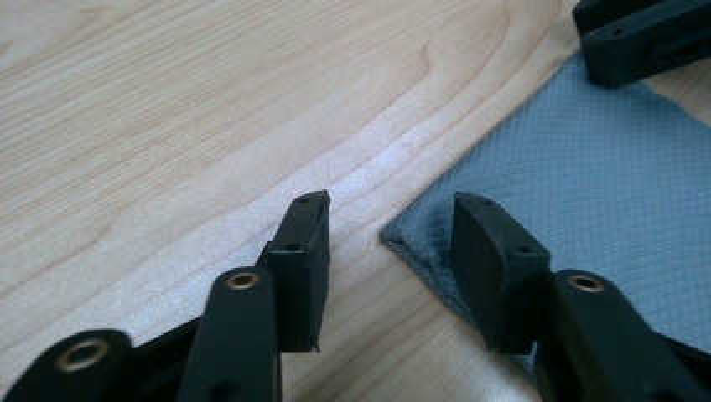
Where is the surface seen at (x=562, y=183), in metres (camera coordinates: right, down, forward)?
(0.066, -0.006, 0.116)

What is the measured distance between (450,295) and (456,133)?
0.060 meters

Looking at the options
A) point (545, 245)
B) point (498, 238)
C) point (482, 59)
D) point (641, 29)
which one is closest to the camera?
point (498, 238)

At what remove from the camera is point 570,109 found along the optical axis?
0.445 feet

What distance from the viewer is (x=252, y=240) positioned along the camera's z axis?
0.112 m

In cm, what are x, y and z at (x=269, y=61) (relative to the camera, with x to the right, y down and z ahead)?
(-3.4, -5.6, 14.4)

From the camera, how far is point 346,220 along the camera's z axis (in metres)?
0.117

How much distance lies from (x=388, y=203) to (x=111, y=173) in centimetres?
9.1

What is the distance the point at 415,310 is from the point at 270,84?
0.097m

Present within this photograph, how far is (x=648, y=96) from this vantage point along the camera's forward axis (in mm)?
142

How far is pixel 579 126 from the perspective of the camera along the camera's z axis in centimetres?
13.4

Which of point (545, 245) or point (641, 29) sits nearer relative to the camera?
point (545, 245)

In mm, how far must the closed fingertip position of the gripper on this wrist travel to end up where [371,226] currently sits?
5

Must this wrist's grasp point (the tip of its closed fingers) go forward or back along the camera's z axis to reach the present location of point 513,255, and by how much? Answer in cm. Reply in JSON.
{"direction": "back", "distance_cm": 4.6}

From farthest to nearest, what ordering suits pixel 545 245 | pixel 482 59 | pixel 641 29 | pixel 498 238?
pixel 482 59 → pixel 641 29 → pixel 545 245 → pixel 498 238

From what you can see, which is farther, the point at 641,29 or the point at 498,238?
the point at 641,29

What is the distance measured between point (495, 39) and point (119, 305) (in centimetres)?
17.1

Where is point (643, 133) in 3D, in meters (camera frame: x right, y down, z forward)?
(0.108, -0.026, 0.135)

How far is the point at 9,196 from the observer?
113 mm

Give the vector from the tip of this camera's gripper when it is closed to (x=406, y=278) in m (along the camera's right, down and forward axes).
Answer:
(0.006, 0.016, -0.004)

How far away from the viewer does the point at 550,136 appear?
12.9cm

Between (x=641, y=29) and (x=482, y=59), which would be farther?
(x=482, y=59)

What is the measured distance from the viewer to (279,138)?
128 mm

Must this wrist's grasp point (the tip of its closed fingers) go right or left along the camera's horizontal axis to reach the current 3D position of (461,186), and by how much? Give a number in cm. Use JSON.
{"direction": "right", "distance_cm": 2.0}

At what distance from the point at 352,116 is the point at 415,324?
75 mm

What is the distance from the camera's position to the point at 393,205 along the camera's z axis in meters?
0.120

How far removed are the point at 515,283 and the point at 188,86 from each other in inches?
5.07
